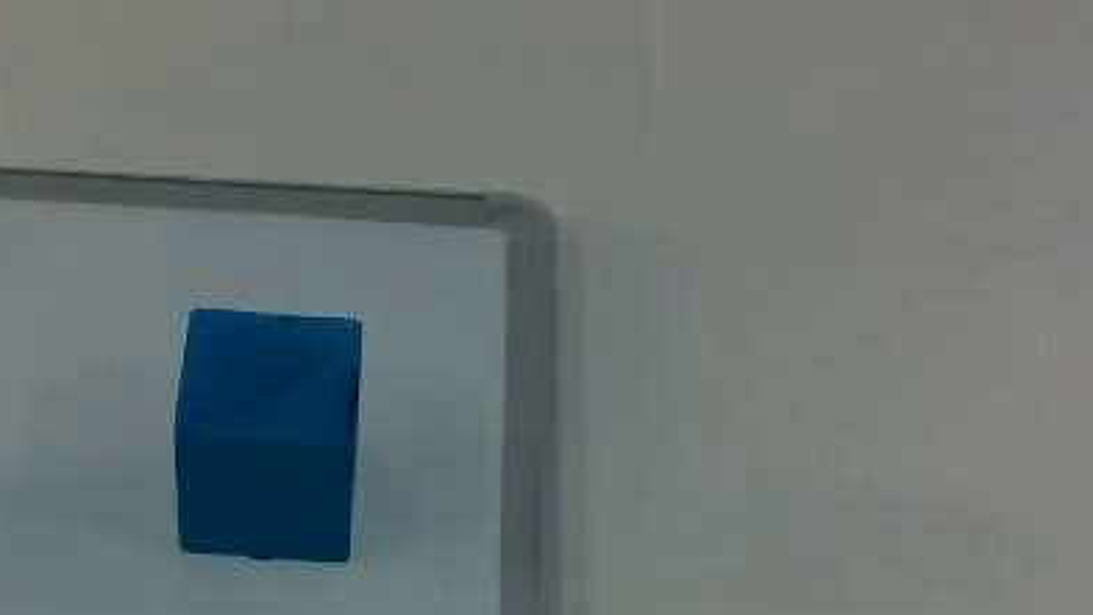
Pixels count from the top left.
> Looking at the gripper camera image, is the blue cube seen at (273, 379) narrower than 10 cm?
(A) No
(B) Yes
(B)
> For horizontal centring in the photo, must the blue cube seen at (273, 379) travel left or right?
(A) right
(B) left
(A)
